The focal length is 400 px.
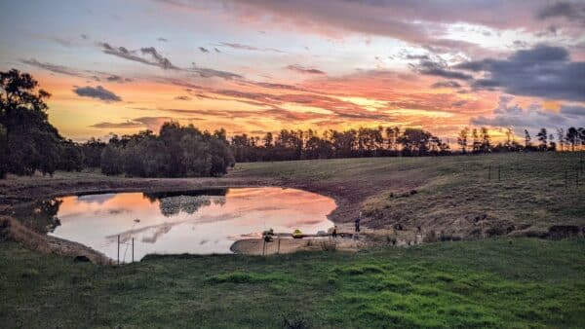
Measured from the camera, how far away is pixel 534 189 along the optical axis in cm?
4509

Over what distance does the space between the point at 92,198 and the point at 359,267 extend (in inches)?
2679

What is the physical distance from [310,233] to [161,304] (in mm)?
26635

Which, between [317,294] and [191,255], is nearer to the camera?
[317,294]

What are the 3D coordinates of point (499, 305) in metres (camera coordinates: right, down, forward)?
(8.16, 5.55, 15.76)

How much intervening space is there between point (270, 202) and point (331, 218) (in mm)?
18180

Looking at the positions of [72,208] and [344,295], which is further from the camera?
[72,208]

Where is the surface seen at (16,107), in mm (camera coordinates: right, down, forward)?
(-47080, -9715, 68188)

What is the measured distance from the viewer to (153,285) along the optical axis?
745 inches

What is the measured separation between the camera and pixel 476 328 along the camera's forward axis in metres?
13.8

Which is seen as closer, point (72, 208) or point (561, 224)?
point (561, 224)

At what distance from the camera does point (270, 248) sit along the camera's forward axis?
109 feet

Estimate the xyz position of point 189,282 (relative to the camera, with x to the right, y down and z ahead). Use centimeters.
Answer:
(-499, 575, 1944)

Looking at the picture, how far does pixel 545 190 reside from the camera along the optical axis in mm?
43812

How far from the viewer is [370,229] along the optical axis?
4206 cm

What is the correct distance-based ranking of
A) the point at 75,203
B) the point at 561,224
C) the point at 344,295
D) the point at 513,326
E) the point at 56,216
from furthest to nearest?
the point at 75,203, the point at 56,216, the point at 561,224, the point at 344,295, the point at 513,326

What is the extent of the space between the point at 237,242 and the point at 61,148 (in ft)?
186

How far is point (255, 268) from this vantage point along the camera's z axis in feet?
72.3

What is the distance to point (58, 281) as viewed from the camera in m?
19.2

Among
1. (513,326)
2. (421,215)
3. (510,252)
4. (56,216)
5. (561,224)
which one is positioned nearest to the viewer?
(513,326)

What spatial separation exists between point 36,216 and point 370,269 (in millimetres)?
47528

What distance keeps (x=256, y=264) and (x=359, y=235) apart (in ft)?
48.7

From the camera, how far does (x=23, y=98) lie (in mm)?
68500
